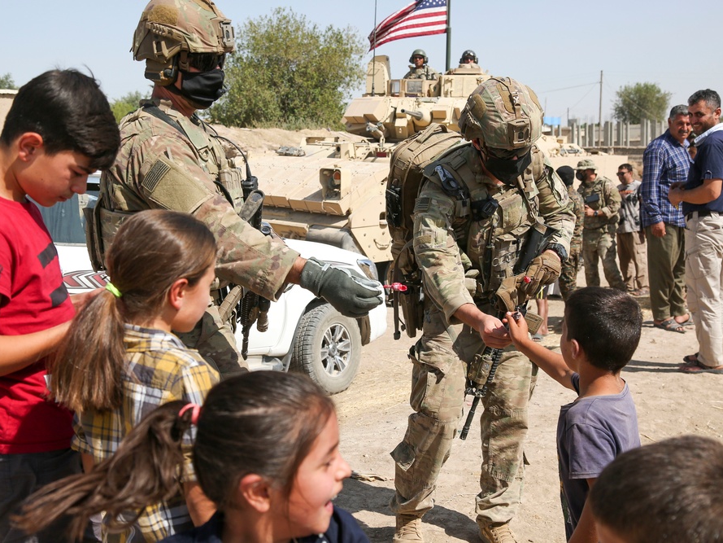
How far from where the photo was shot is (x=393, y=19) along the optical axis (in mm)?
14860

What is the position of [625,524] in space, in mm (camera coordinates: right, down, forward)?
(519, 497, 1479)

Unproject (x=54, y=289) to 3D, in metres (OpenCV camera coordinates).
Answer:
(-0.94, 0.05, 2.33)

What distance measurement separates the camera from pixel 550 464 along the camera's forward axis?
485 cm

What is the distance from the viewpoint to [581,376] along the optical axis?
2.62 metres

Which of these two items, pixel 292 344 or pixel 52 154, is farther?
pixel 292 344

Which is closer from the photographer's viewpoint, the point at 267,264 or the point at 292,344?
the point at 267,264

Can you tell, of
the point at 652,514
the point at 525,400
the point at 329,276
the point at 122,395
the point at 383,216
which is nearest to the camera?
the point at 652,514

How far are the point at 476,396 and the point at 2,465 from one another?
228cm

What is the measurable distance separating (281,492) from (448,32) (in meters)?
17.0

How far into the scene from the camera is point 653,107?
56655 millimetres

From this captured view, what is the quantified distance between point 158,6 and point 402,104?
1065 centimetres

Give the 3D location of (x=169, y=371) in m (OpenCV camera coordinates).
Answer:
(-0.49, 0.26, 1.95)

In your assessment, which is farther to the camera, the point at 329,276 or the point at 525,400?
the point at 525,400

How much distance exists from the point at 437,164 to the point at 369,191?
21.6 feet

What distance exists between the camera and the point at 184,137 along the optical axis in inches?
118

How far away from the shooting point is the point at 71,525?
1.63 m

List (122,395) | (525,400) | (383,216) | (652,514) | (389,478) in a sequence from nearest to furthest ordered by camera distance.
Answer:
(652,514) → (122,395) → (525,400) → (389,478) → (383,216)

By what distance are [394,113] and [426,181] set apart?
9754 mm

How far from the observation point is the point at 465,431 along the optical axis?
12.5ft

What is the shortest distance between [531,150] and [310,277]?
5.72 feet

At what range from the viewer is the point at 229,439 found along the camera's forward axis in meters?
1.57

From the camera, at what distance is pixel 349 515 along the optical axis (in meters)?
1.84
